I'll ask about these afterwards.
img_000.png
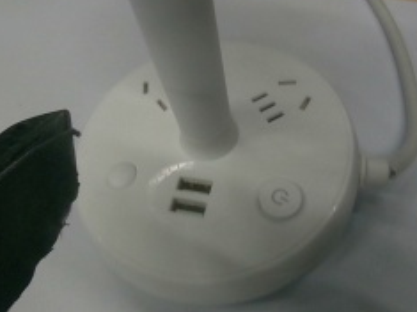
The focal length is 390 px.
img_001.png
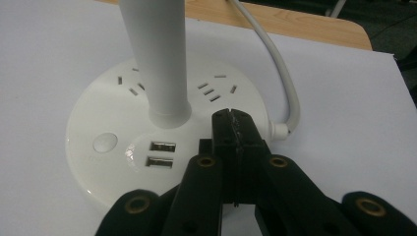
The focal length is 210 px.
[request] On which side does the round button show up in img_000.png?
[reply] Right.
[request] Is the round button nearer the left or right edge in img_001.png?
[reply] Left.
